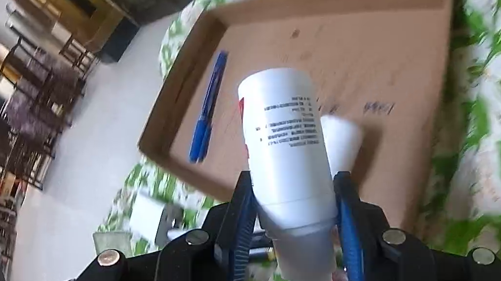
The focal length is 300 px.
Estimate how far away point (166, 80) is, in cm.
34.3
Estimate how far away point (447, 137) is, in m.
0.186
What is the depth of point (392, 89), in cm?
22.0
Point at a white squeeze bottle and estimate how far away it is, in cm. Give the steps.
Location: (281, 126)
Edges: (257, 204), (332, 189)
Span in the image = sqrt((332 - 257)**2 + (204 - 189)**2) = 76 px
Physical span ~ 2.6 cm
Depth = focal length * physical span / span in the image = 300 * 2.6 / 76 = 10.3 cm
